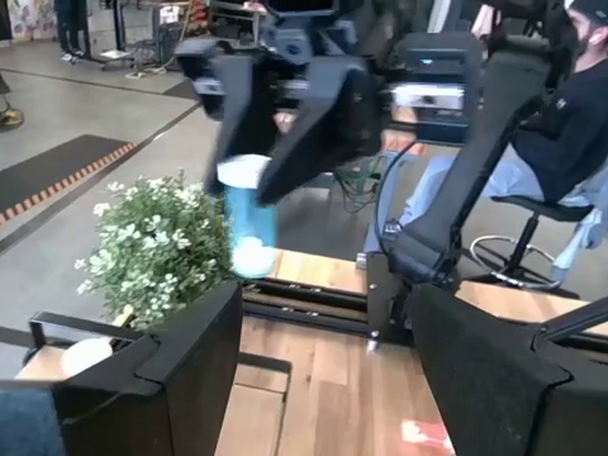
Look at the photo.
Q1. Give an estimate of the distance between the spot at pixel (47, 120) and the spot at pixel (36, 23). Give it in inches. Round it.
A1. Straight line: 109in.

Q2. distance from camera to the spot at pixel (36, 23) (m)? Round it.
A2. Maybe 5.17m.

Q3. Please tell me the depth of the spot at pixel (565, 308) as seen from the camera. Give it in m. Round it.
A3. About 0.69m.

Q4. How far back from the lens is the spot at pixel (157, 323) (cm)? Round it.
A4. That's 42cm.

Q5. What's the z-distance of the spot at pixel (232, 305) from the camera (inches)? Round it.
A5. Depth: 4in.

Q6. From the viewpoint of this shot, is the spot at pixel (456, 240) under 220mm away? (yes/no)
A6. no

